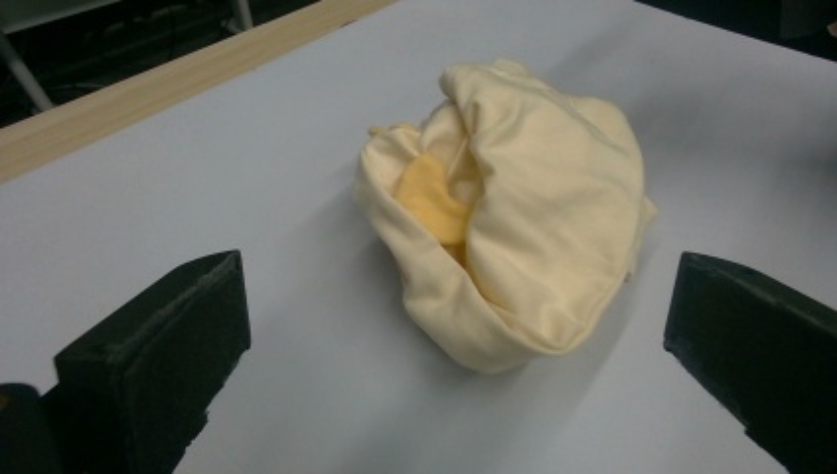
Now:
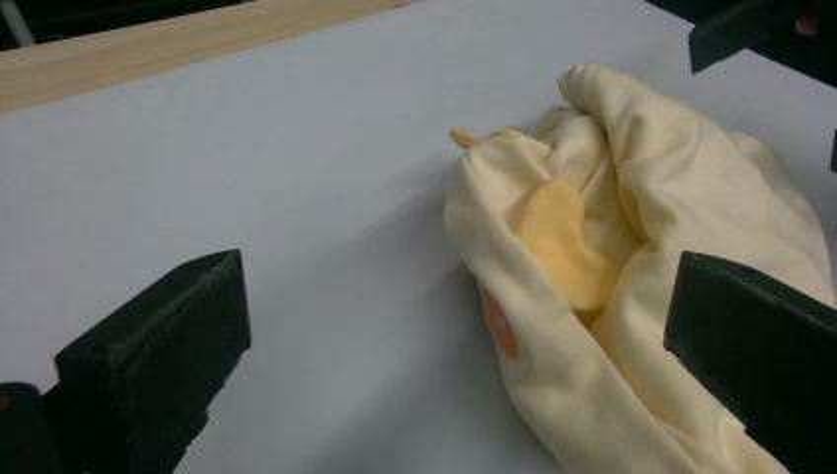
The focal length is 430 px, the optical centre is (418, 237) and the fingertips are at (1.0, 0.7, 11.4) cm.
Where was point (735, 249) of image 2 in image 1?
[546, 187]
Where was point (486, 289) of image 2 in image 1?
[382, 239]
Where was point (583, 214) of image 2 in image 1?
[446, 177]
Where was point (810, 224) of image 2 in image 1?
[630, 159]
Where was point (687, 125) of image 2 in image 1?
[513, 103]
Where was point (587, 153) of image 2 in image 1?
[450, 133]
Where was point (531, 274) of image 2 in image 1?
[407, 223]
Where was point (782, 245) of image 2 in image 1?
[593, 180]
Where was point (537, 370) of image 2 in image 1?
[416, 286]
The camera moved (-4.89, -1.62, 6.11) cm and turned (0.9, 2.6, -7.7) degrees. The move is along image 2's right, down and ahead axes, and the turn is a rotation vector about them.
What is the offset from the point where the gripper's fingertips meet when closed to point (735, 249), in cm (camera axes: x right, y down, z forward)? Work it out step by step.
Match in image 1: (546, 187)
Lens distortion: small
Without the rotation = (546, 187) rotated by (-0.9, -2.6, 7.7) degrees = (530, 210)
Shift in x = 530 - 735 = -205 px
Pixels from centre = 530 - 418 = 112 px
Depth = (focal length * move right - pixels from centre * move ahead) / shift = (430 * (-4.89) - 112 * 6.11) / (-205) = (-2102.7 - 684.32) / (-205) = -2787.02 / (-205) = 13.6 cm
Right of the camera = (x - centre x) * depth / focal length = (735 - 418) * 13.6 / 430 = 10.0 cm
Down from the camera = (y - centre y) * depth / focal length = (249 - 237) * 13.6 / 430 = 0.4 cm
From the fingertips = (right, down, depth) - fingertips = (10.0, 0.4, 13.6) - (1.0, 0.7, 11.4) = (9.0, -0.3, 2.2) cm
Between the fingers? no
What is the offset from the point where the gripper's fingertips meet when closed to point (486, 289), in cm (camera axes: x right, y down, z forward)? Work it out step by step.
Match in image 1: (382, 239)
Lens distortion: small
Without the rotation = (382, 239) rotated by (-0.9, -2.6, 7.7) degrees = (362, 240)
Shift in x = 362 - 486 = -124 px
Pixels from centre = 362 - 418 = -56 px
Depth = (focal length * move right - pixels from centre * move ahead) / shift = (430 * (-4.89) - (-56) * 6.11) / (-124) = (-2102.7 - (-342.16)) / (-124) = -1760.54 / (-124) = 14.2 cm
Right of the camera = (x - centre x) * depth / focal length = (486 - 418) * 14.2 / 430 = 2.2 cm
Down from the camera = (y - centre y) * depth / focal length = (289 - 237) * 14.2 / 430 = 1.7 cm
From the fingertips = (right, down, depth) - fingertips = (2.2, 1.7, 14.2) - (1.0, 0.7, 11.4) = (1.2, 1.0, 2.8) cm
Between the fingers? no
